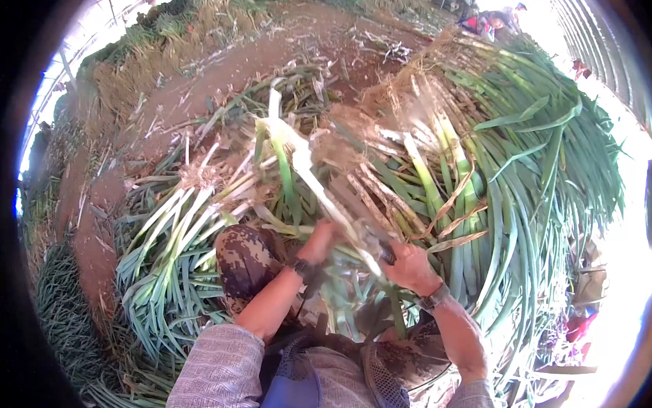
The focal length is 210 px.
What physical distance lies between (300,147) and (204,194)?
1.457 ft

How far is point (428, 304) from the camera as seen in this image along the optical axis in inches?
13.30

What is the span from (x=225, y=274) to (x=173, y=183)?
31.21 inches

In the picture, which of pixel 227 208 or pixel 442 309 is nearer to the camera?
pixel 442 309

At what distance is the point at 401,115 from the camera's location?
525 mm

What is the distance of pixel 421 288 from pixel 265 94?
1.274 metres

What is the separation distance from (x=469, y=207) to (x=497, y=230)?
9.5cm

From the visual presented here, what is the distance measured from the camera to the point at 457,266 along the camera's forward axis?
0.447 m

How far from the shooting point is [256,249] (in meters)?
0.421

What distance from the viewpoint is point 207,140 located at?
3.442 feet

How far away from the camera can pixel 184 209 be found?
682 millimetres

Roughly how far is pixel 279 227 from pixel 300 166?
0.467m

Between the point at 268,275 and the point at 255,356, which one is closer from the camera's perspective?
the point at 255,356

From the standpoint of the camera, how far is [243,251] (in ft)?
1.298

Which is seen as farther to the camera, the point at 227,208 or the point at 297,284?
the point at 227,208

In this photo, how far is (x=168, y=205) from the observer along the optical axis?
70.2cm

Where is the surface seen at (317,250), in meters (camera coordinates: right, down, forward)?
(-0.019, 0.103, 0.467)

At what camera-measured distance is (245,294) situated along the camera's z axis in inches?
15.57

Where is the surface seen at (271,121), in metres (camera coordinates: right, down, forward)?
(-0.118, -0.174, 0.414)

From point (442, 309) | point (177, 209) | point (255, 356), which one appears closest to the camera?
point (255, 356)

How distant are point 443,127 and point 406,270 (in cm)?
36.0

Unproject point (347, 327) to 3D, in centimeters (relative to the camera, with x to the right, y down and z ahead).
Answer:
(7.9, 50.5, 75.3)

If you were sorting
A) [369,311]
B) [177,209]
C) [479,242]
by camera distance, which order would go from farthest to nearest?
[369,311] > [177,209] > [479,242]
